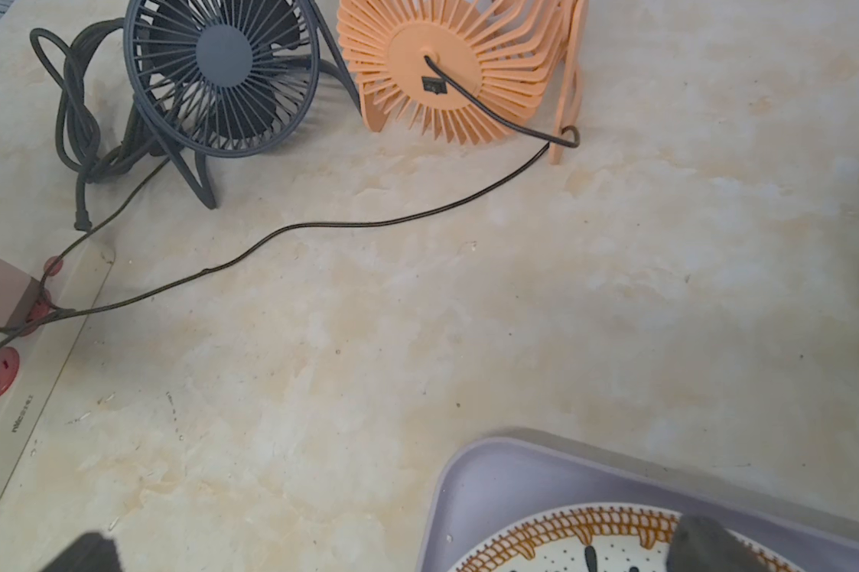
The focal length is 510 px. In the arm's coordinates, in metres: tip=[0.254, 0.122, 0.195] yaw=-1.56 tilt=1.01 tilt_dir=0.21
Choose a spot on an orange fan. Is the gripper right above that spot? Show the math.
Orange fan: pixel (460, 13)
Going straight down, the gripper lands at: (481, 558)
Error right in the image: about 0.021 m (measured parallel to the ground, though from here the point appears left of the landing spot)
Error up in the image: about 0.254 m
Image right, in the arm's axes = (cos(yaw), sin(yaw)) = (cos(-1.56), sin(-1.56)) = (0.011, -1.000)
Image up, in the arm's axes = (-sin(yaw), cos(yaw)) = (1.000, 0.011)
Move = error right * image right + error up * image up = 0.021 * (0.011, -1.000) + 0.254 * (1.000, 0.011) = (0.254, -0.018) m
Goal = tip + move = (0.254, 0.122) + (0.254, -0.018) = (0.508, 0.104) m
Distance to move = sqrt(0.254^2 + (-0.018)^2) = 0.255 m
Lined up (within 0.02 m)? 0.255 >= 0.02, so no
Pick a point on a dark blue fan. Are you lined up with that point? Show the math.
Dark blue fan: pixel (221, 51)
Going straight down, the gripper lands at: (481, 558)
Error right in the image: about -0.140 m
Error up in the image: about 0.279 m
Image right, in the arm's axes = (cos(yaw), sin(yaw)) = (cos(-1.56), sin(-1.56)) = (0.011, -1.000)
Image up, in the arm's axes = (-sin(yaw), cos(yaw)) = (1.000, 0.011)
Move = error right * image right + error up * image up = -0.140 * (0.011, -1.000) + 0.279 * (1.000, 0.011) = (0.277, 0.143) m
Goal = tip + move = (0.254, 0.122) + (0.277, 0.143) = (0.531, 0.265) m
Distance to move = sqrt(0.277^2 + 0.143^2) = 0.312 m
Lined up (within 0.02 m)? 0.312 >= 0.02, so no
